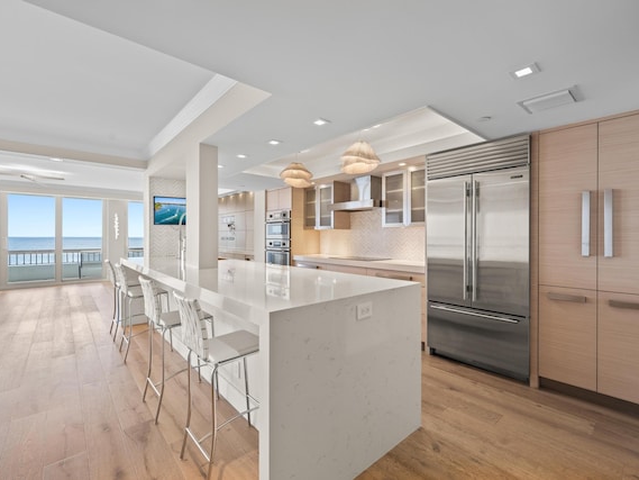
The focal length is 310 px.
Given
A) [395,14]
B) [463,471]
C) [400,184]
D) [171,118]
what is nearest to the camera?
[395,14]

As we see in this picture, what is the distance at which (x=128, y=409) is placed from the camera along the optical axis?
2401 mm

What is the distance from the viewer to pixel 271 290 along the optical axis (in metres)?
1.94

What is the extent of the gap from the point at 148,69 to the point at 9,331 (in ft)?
13.9

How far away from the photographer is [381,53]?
1.64 m

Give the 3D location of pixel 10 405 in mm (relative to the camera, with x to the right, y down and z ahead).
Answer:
(-2395, 1279, 2419)

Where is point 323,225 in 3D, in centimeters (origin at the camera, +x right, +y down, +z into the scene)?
(8, -26, 556)

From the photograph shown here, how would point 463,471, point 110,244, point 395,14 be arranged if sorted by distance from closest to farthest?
point 395,14
point 463,471
point 110,244

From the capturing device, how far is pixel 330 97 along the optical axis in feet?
7.09

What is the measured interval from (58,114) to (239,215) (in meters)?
4.39

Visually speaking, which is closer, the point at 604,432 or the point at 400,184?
the point at 604,432

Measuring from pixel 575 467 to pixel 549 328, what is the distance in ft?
3.91

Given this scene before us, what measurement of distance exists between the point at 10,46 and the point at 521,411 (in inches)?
185

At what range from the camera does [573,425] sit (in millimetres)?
2293

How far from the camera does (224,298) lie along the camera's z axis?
1753 mm

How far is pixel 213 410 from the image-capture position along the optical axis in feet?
5.73

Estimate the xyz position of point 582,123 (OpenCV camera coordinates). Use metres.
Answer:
(2.15, -0.96, 2.59)

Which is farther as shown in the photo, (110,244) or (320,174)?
(110,244)

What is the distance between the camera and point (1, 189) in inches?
298

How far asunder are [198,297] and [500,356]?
9.19ft

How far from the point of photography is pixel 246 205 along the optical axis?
7.43 meters

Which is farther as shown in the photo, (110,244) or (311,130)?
(110,244)

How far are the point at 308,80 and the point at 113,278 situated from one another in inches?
151
